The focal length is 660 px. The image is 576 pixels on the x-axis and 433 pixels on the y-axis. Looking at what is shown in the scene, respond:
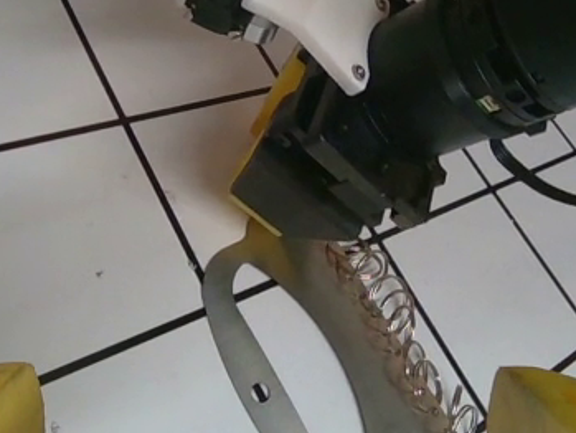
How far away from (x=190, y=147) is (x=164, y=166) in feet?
0.060

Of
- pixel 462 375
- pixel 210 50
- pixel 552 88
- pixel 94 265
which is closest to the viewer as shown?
pixel 552 88

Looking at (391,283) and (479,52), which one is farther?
(391,283)

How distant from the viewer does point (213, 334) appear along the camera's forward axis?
0.280 metres

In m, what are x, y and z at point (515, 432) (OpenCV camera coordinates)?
(0.030, 0.028, 0.090)

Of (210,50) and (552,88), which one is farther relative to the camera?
(210,50)

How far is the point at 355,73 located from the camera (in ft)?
0.764

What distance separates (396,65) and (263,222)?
96 millimetres

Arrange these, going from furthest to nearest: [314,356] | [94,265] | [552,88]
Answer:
1. [314,356]
2. [94,265]
3. [552,88]

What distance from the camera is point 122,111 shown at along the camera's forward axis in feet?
1.024

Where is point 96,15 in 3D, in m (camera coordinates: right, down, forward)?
(-0.101, -0.106, 0.333)

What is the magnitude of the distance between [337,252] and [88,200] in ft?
0.401

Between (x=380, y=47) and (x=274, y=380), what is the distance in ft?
0.473

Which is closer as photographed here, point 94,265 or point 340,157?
point 340,157

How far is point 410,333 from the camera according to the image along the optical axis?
32.4 cm

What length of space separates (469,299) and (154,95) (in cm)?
19.5

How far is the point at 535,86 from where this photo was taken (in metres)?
0.206

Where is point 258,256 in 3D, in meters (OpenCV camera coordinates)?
(-0.014, 0.018, 0.307)

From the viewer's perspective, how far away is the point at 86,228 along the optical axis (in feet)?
0.908

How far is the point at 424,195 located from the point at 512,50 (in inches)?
2.77

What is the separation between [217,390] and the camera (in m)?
0.269

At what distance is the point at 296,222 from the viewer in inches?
10.98

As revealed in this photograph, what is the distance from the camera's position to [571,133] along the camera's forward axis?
46.6cm
